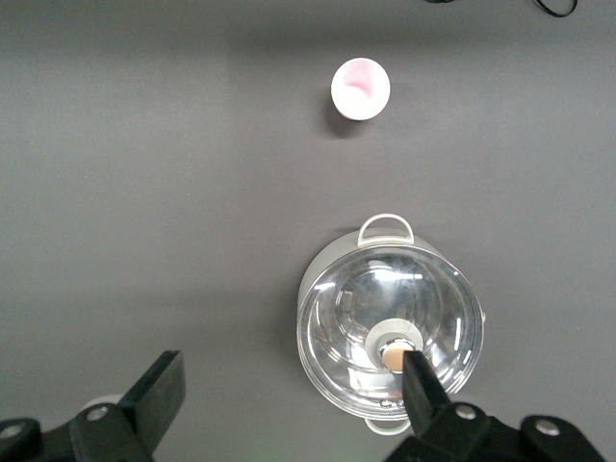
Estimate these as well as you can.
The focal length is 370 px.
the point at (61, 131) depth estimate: 22.5 in
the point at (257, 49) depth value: 21.8 in
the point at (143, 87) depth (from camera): 22.1 in
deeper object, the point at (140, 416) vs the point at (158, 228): the point at (158, 228)
